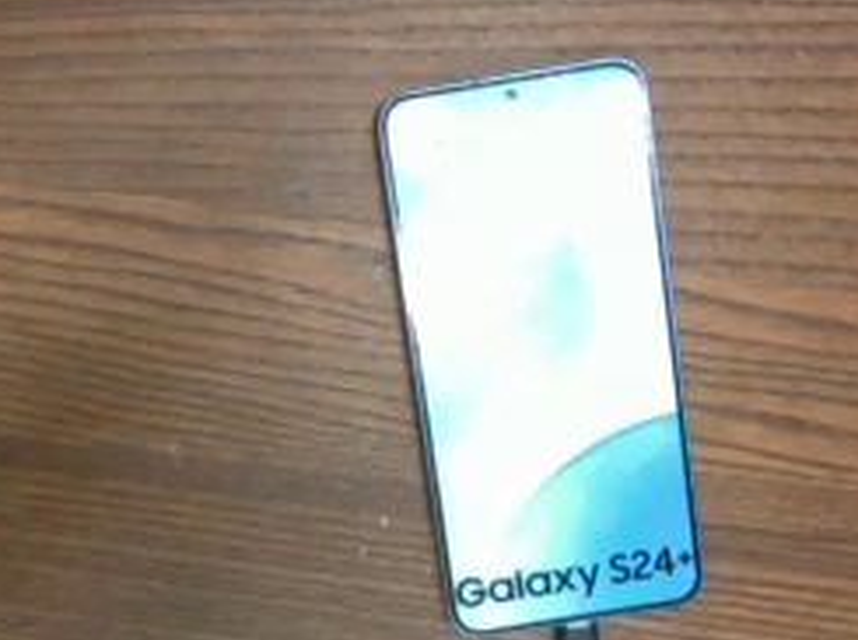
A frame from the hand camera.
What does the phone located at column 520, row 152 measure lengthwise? 15.6 centimetres end to end.
